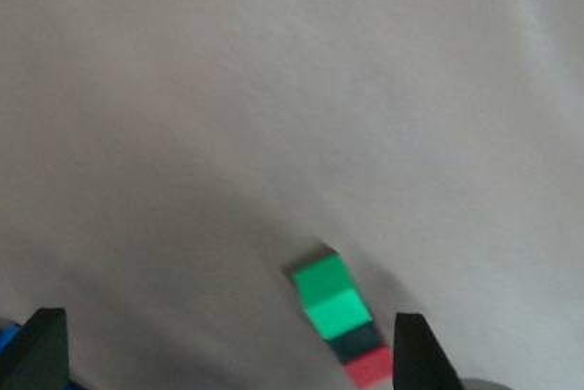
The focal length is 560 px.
Operator: What advance is still needed to bring the fingertips level with the small bright green cube near <334, 303>?
Robot: 7.5 in
Operator: How should I move, left or right, to get my gripper in line with the small bright green cube near <334, 303>?
Robot: Right
